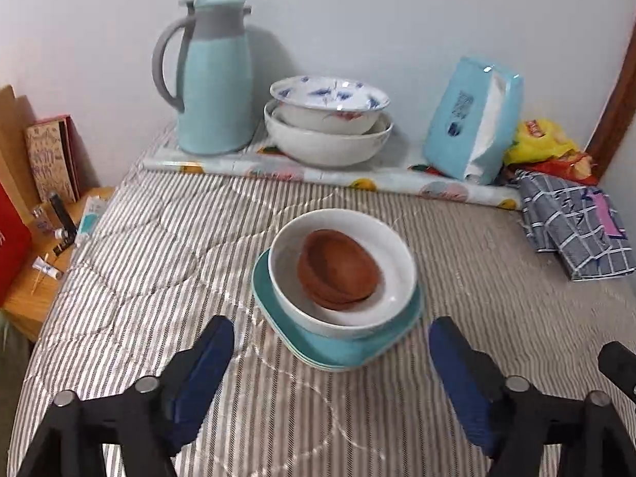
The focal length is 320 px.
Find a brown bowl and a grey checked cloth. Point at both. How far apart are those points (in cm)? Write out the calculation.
Brown bowl: pixel (335, 271), depth: about 27.4 cm
Grey checked cloth: pixel (563, 216), depth: about 38.2 cm
Difference in the image plane: about 35.1 cm
Depth difference = 38.2 - 27.4 = 10.8 cm
Straight-line distance = sqrt(difference in the image plane^2 + depth difference^2) = sqrt(35.1^2 + 10.8^2) = 36.7 cm
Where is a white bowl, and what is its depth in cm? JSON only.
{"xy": [381, 241], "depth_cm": 29.1}
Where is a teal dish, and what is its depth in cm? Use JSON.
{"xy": [330, 355], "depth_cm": 24.3}
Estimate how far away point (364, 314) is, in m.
0.254
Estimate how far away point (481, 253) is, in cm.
39.5
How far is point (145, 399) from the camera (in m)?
0.065
